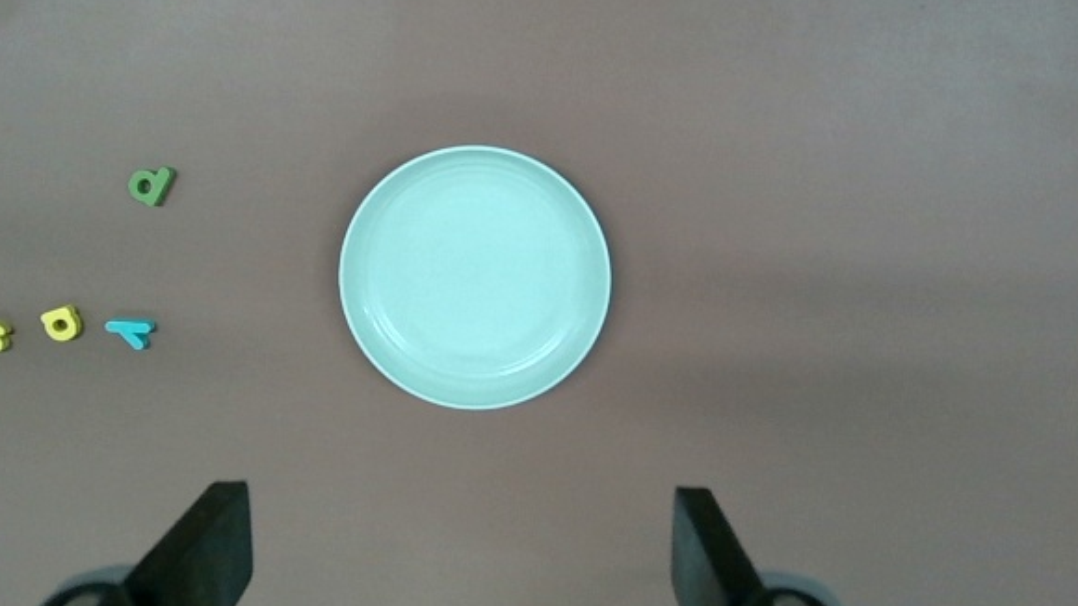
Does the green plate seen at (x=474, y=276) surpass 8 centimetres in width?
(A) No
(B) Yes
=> B
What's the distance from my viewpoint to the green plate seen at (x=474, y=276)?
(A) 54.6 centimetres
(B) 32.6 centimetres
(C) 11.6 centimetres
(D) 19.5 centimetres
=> A
